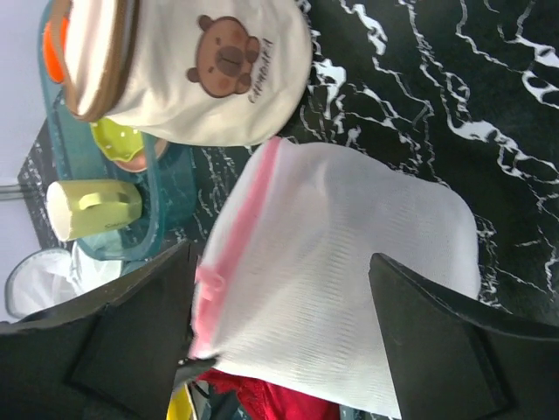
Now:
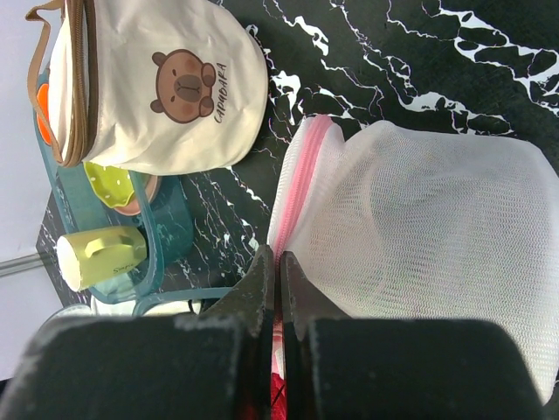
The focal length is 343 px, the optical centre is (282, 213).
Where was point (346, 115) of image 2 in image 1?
[387, 123]
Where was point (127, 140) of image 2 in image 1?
[155, 106]
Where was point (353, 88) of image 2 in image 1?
[401, 97]
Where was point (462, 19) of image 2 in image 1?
[539, 53]
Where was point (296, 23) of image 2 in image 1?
[354, 10]
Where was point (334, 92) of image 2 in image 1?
[380, 96]
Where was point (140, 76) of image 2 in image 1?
[181, 39]
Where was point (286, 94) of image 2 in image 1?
[326, 84]
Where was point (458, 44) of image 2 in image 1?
[527, 78]
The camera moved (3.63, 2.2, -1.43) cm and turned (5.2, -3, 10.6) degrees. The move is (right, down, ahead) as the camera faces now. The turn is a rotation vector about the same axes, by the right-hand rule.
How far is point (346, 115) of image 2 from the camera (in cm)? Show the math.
Same point in image 1: (387, 123)
Lens distortion: small
Corrected for the turn = (387, 123) rotated by (-5.2, 3, -10.6) degrees = (389, 135)
Parallax in x = 389 - 346 = 43 px
Pixels from centre = 389 - 282 = 107 px
Depth = (focal length * move right - pixels from centre * move ahead) / parallax = (343 * 3.63 - 107 * (-1.43)) / 43 = (1245.09 - (-153.01)) / 43 = 1398.1 / 43 = 32.5 cm
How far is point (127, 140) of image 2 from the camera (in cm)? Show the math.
Same point in image 1: (155, 106)
Lens distortion: small
Corrected for the turn = (155, 106) rotated by (-5.2, 3, -10.6) degrees = (163, 163)
Parallax in x = 163 - 127 = 36 px
Pixels from centre = 163 - 282 = -119 px
Depth = (focal length * move right - pixels from centre * move ahead) / parallax = (343 * 3.63 - (-119) * (-1.43)) / 36 = (1245.09 - 170.17) / 36 = 1074.92 / 36 = 29.9 cm
